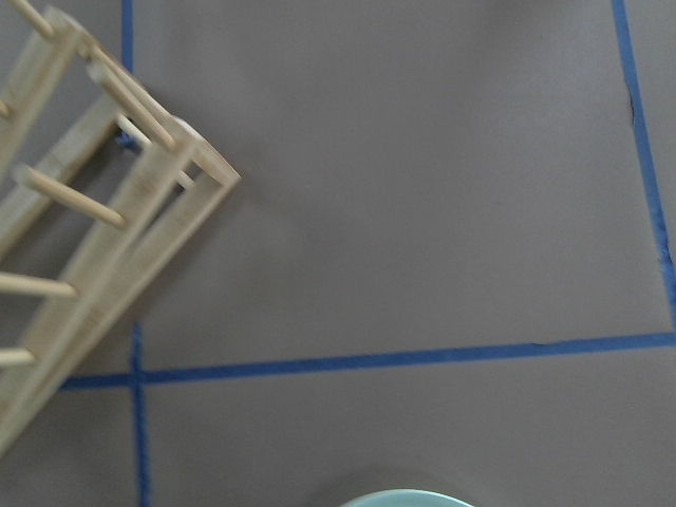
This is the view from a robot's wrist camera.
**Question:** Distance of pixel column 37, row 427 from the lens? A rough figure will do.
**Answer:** 363 mm

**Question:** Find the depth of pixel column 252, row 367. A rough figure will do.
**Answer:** 357 mm

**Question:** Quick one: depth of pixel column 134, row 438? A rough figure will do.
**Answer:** 357 mm

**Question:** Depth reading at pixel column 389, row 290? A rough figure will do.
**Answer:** 360 mm

